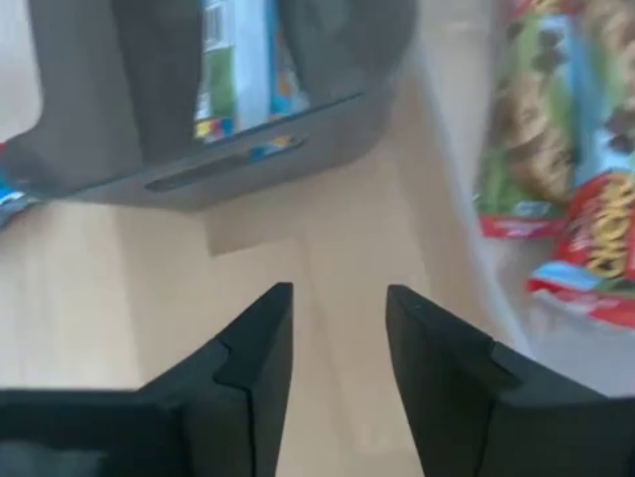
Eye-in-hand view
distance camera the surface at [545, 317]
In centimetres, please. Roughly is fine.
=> I'd estimate 17 cm.
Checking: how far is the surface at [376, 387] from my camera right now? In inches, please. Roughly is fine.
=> Roughly 7 in.
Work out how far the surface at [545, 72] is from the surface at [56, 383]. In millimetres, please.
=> That's roughly 256 mm.
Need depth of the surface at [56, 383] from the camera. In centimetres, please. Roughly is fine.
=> It's roughly 20 cm from the lens.
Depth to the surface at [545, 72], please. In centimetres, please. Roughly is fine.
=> About 16 cm.
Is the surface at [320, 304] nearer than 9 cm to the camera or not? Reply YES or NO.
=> NO
